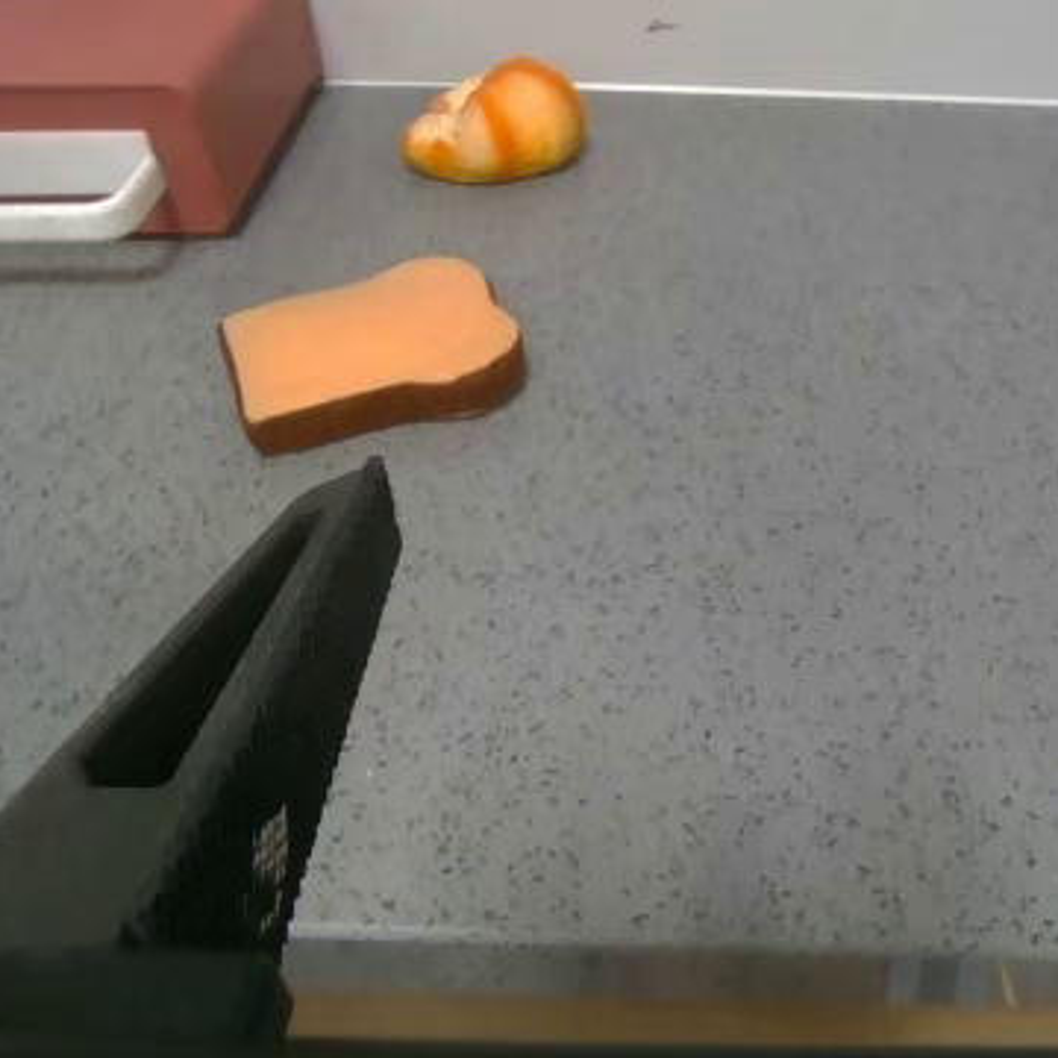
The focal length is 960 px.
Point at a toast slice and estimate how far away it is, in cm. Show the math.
Location: (389, 351)
Endpoints: (236, 391), (512, 319)
Span in the image = √((512 - 236)² + (391 - 319)²) = 285 px
Physical span ≈ 11.4 cm
Depth = focal length · physical span / span in the image = 960 · 11.4 / 285 = 38.4 cm
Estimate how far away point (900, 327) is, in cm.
44.8
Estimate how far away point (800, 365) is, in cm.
42.5
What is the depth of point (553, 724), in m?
0.297
